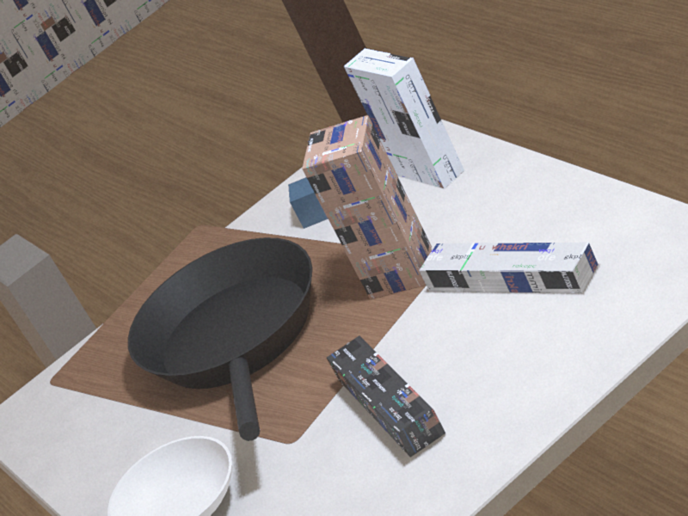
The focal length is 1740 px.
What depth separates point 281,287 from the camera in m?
2.088

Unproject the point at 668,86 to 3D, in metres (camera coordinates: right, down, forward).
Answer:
(0.692, -0.366, 3.703)

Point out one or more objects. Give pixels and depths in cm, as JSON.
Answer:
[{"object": "box", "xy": [509, 267], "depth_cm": 188.0}]

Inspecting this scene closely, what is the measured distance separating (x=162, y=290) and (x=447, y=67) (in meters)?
2.154

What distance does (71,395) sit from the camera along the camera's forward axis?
210.1cm

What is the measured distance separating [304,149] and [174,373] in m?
2.214

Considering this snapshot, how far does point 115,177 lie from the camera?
4426mm

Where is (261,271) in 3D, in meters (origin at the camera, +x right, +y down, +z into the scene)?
(-0.100, 0.016, 2.121)

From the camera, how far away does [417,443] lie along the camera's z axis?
1749 mm

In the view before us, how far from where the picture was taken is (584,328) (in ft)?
5.908

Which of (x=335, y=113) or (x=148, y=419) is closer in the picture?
(x=148, y=419)

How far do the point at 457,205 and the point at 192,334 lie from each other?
0.354m

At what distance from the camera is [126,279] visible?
400.4 cm

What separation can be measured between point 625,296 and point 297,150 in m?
2.384

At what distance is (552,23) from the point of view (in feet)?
13.525

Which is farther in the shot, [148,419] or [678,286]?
[148,419]

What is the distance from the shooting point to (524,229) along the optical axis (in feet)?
6.512

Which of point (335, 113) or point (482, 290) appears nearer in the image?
point (482, 290)
